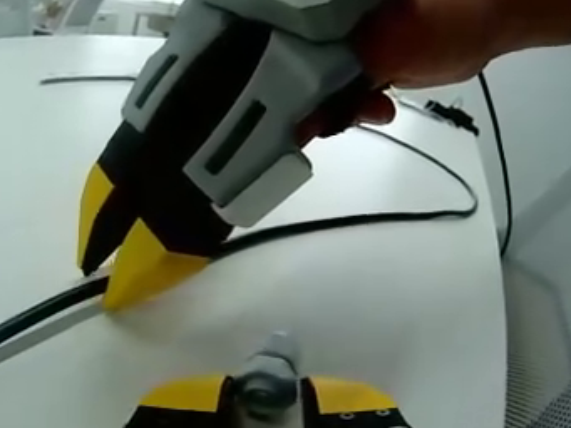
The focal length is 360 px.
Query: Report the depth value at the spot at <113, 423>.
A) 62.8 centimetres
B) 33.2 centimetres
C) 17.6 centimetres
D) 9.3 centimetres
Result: D
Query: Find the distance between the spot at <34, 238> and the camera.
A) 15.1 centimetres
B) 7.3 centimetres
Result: A
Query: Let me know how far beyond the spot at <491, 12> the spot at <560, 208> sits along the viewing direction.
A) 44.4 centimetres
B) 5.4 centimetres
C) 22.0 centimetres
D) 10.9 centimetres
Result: C
